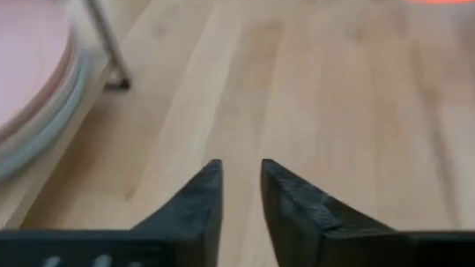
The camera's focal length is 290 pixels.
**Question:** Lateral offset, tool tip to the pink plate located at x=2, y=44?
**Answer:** From here, 0.18 m left.

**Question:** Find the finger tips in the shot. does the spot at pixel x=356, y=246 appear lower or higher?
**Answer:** In the shot, the spot at pixel x=356, y=246 appears lower than the finger tips.

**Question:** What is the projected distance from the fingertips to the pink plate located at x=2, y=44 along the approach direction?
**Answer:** Approximately 0.13 m.

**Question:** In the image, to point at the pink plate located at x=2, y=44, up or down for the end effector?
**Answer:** Up from the camera's view.

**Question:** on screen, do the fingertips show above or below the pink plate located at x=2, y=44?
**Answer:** The fingertips appear below the pink plate located at x=2, y=44 in the image.

